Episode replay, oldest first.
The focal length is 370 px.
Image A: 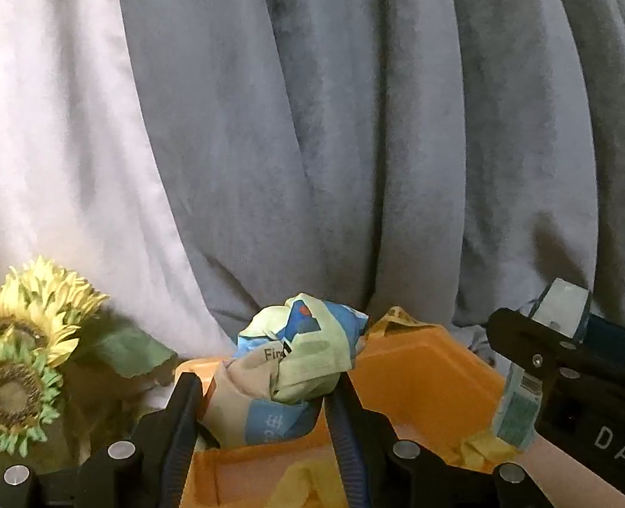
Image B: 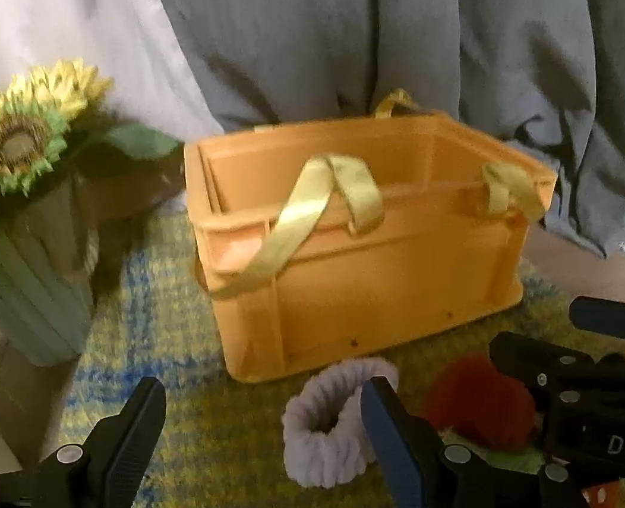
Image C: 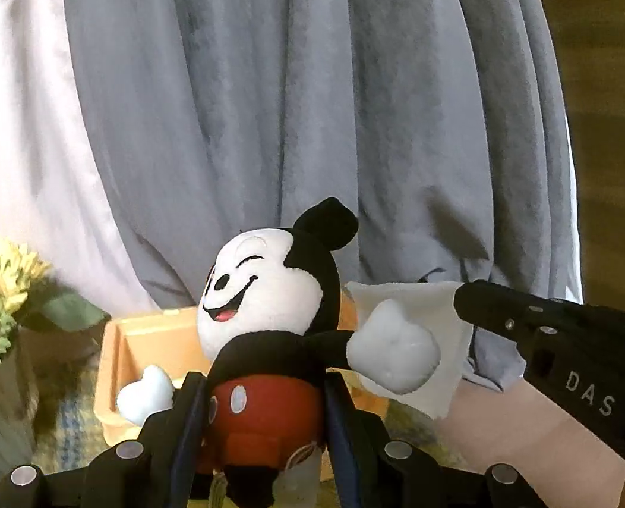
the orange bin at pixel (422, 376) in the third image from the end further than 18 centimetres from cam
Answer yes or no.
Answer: yes
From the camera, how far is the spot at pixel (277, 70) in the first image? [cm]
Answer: 29.4
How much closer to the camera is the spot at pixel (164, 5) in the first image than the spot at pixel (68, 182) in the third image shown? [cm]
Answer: 10.8
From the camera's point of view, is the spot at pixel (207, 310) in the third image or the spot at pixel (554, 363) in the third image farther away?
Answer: spot at pixel (207, 310) in the third image
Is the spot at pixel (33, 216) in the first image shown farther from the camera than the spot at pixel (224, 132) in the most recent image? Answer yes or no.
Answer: no
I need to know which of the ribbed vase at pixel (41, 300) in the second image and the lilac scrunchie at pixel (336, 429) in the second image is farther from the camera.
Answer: ribbed vase
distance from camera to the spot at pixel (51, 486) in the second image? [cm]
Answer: 5.0
